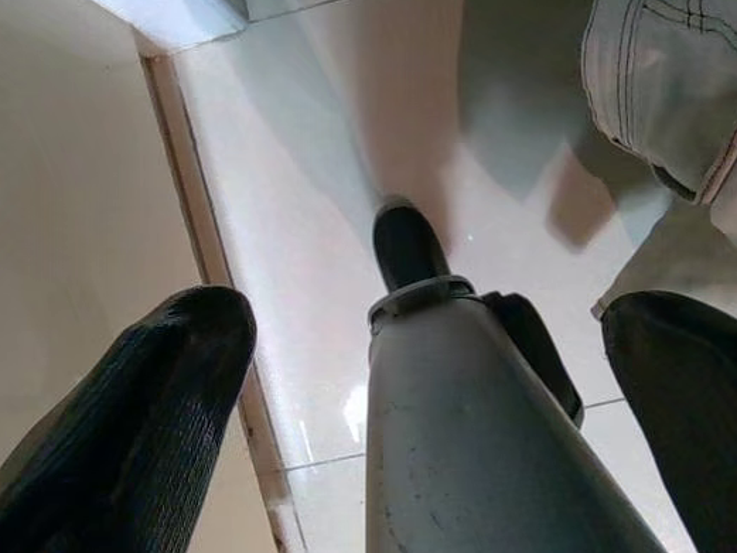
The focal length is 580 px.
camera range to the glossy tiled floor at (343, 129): 23.8in
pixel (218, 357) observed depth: 3.5in
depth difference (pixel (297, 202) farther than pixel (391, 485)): 18.9in
